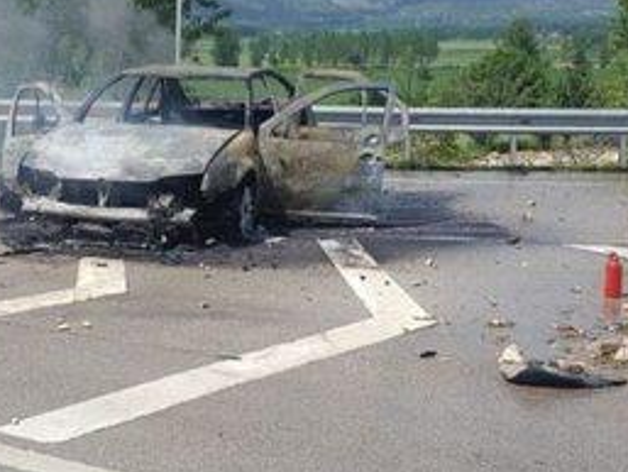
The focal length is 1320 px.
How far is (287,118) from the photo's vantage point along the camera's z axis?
1181 cm

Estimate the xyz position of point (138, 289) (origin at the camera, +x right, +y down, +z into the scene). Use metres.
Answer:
(-1.22, 0.37, 9.11)

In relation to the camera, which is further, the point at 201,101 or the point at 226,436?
the point at 201,101

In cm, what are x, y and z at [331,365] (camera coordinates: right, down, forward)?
(9, 69, 712)

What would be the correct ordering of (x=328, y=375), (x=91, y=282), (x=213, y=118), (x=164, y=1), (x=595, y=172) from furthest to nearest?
(x=164, y=1)
(x=595, y=172)
(x=213, y=118)
(x=91, y=282)
(x=328, y=375)

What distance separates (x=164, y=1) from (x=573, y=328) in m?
45.2

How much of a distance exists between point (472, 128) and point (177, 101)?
6703 mm

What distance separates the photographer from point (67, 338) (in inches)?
296

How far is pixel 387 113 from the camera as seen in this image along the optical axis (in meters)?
12.7

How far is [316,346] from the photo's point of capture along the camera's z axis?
756cm

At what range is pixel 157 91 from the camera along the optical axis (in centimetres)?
1227

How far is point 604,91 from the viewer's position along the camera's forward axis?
141 feet

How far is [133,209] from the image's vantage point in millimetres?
10401

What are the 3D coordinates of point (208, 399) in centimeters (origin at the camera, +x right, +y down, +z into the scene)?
(-50, 78, 631)

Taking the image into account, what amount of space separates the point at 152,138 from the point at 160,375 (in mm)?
4552

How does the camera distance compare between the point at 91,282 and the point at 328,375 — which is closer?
the point at 328,375

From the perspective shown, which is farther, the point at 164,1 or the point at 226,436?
the point at 164,1

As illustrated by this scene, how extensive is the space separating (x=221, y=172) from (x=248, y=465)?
5.58 metres

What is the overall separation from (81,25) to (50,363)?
42260mm

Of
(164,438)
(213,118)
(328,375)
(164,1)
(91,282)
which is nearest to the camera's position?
(164,438)

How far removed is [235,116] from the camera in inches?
474

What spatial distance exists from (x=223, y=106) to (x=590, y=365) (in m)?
5.61

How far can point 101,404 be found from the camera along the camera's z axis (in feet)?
20.2
